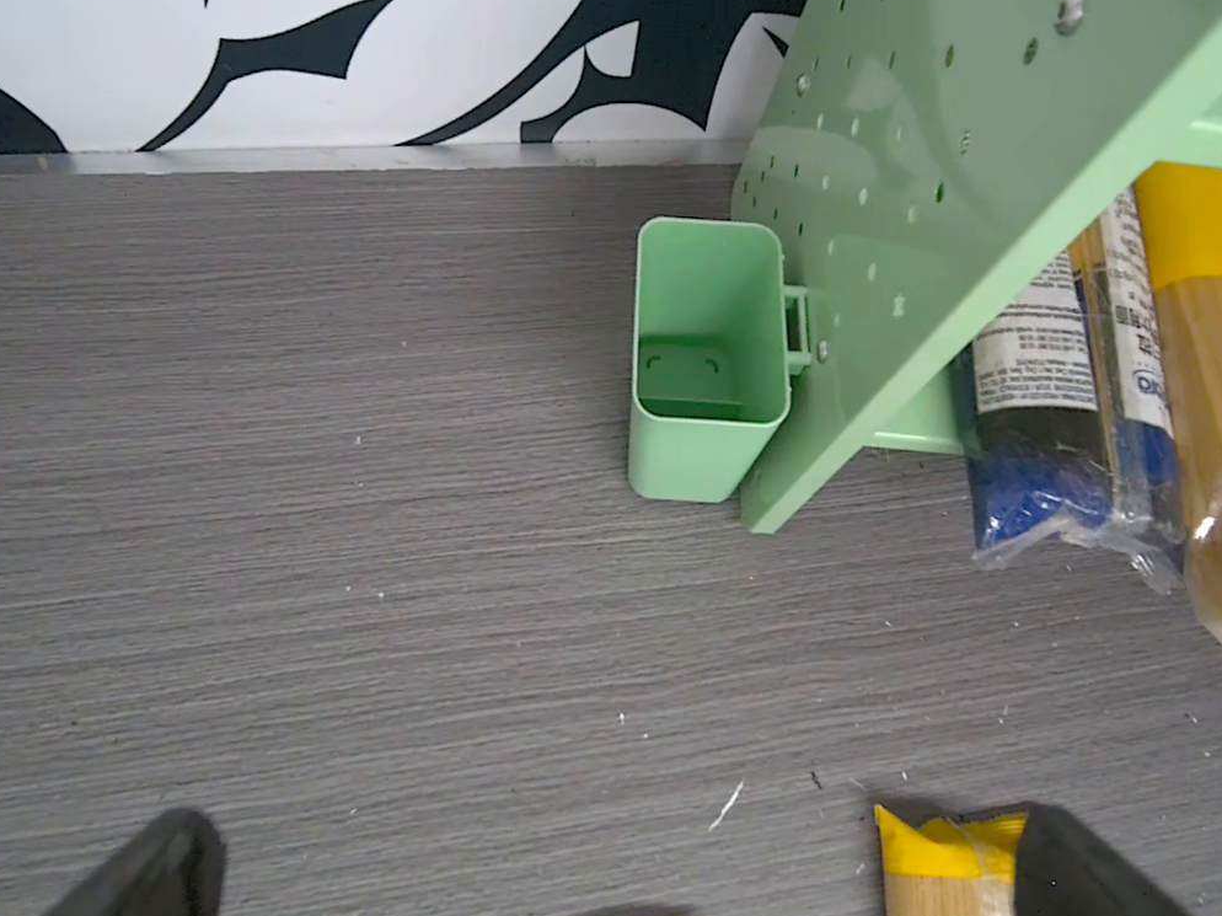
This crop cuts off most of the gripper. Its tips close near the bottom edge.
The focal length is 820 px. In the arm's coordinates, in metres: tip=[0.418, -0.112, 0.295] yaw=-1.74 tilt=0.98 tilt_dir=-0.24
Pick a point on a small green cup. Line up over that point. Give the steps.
Small green cup: at (718, 343)
Spot straight below the gripper: (525, 878)
Gap right in the image ≈ 0.091 m
Gap up in the image ≈ 0.231 m
Image right, in the arm's axes = (cos(yaw), sin(yaw)) = (cos(-1.74), sin(-1.74)) = (-0.168, -0.986)
Image up, in the arm's axes = (-sin(yaw), cos(yaw)) = (0.986, -0.168)
Move = gap right × image right + gap up × image up = 0.091 × (-0.168, -0.986) + 0.231 × (0.986, -0.168) = (0.212, -0.129) m
Goal = tip + move = (0.418, -0.112) + (0.212, -0.129) = (0.630, -0.241) m
Length of the move = √(0.212² + (-0.129)²) = 0.248 m
Lined up before moving (within 0.02 m)? 0.248 ≥ 0.02, so no
